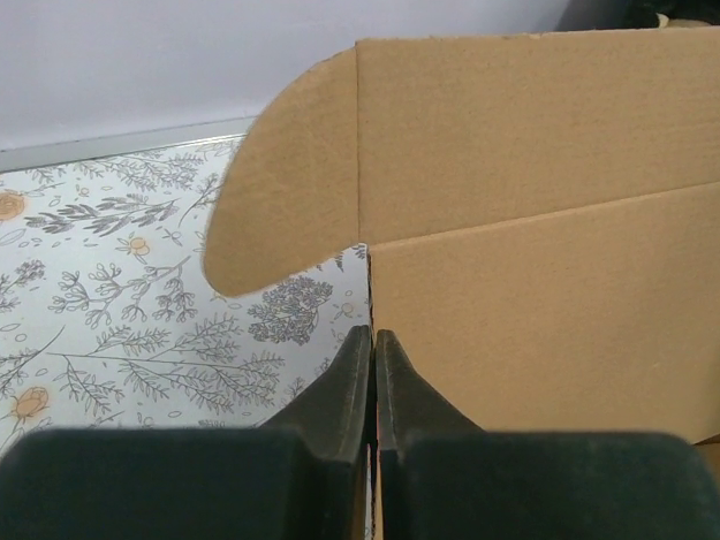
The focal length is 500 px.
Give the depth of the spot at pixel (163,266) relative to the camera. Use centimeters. Approximately 39.2cm.
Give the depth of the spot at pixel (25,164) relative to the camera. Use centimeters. Approximately 42.0cm.
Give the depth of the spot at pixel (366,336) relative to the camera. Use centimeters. Approximately 13.5cm.
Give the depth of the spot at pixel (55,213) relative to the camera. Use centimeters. Approximately 39.8cm.
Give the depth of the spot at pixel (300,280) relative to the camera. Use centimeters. Approximately 40.9cm.
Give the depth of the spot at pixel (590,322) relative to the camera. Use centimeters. Approximately 21.8cm.
